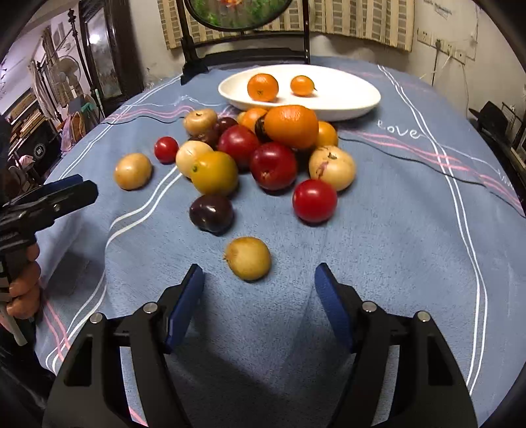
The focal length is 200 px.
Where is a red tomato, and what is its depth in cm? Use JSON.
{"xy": [315, 200], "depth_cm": 13.2}
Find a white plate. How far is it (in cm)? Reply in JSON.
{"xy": [342, 95], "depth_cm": 27.9}
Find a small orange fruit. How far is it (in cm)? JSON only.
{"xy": [262, 87], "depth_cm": 23.7}
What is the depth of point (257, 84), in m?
0.24
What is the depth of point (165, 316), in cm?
6.9
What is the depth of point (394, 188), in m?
0.15
